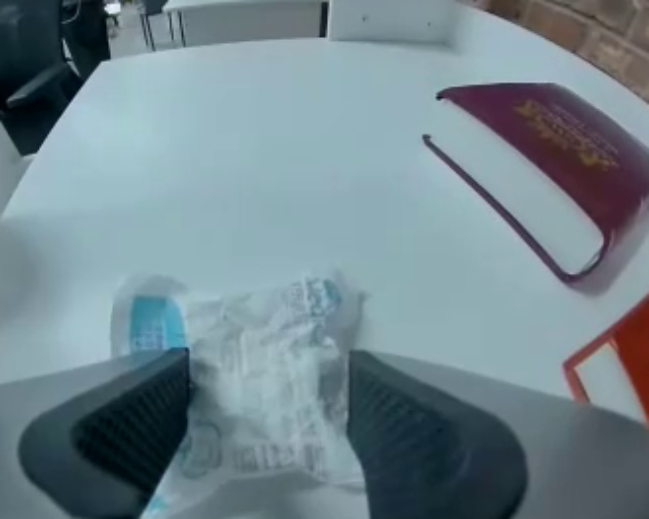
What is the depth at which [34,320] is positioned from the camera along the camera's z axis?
0.115 metres

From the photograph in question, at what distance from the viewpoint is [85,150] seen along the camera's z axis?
7.42 inches

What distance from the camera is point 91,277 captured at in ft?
0.444

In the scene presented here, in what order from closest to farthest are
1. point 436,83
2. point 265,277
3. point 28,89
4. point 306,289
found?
point 306,289 < point 265,277 < point 436,83 < point 28,89

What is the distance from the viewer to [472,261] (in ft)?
0.580

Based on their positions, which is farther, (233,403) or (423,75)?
(423,75)

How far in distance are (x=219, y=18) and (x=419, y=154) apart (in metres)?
0.892

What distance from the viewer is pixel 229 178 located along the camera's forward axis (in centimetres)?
19.1

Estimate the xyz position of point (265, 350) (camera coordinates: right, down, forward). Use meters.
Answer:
(-0.022, 0.035, 0.111)

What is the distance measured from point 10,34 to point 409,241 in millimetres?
1321

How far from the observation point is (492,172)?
0.645 feet

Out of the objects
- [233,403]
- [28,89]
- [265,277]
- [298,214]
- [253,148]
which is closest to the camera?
[233,403]

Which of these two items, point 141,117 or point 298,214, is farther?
point 141,117

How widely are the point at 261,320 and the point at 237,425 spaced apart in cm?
4.0

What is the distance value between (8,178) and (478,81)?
764 mm

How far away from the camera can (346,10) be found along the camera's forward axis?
359mm

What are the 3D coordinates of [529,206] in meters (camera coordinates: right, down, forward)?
(0.135, -0.030, 0.180)

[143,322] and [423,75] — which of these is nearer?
[143,322]

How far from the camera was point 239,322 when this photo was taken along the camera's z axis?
11.8 centimetres

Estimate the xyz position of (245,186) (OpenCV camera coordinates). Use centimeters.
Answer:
(-5.2, -4.8, 18.8)

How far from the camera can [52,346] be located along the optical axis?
0.112 m

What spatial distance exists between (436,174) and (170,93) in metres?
0.273

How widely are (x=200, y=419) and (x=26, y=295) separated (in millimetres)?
131
